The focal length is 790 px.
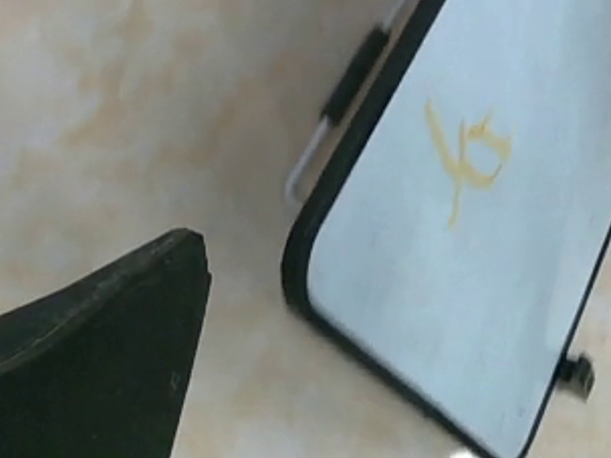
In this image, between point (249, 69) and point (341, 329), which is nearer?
point (341, 329)

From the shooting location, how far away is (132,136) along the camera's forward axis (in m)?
0.34

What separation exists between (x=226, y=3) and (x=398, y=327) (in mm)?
184

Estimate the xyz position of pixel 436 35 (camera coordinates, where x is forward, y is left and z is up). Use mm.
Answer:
(222, -38, 56)

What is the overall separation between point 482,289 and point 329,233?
0.10 metres

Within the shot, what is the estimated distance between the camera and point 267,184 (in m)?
0.35

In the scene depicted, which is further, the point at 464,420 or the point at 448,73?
the point at 464,420

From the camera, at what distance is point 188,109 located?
13.62 inches

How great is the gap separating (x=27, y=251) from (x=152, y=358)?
0.22 metres

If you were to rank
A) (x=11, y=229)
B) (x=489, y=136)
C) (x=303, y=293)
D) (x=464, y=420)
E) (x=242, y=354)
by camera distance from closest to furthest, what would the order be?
(x=303, y=293), (x=489, y=136), (x=464, y=420), (x=11, y=229), (x=242, y=354)

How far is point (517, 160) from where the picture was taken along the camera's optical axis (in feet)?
0.93

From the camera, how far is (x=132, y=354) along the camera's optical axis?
11.3 cm

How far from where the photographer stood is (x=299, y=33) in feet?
1.20

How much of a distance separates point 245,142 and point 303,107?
0.03 metres

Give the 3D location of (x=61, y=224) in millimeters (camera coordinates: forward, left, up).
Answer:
(327, 94, 2)

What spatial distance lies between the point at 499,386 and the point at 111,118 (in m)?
0.19

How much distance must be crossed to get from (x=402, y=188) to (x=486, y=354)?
0.10 m

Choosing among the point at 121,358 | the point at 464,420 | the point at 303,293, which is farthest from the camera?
the point at 464,420

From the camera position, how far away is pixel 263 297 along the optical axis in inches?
13.73

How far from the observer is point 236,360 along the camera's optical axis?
343 mm

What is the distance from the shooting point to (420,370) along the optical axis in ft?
0.86

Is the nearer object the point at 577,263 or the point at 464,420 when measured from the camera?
the point at 464,420

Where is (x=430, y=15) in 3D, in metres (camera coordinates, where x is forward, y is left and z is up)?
(0.221, -0.036, 0.062)
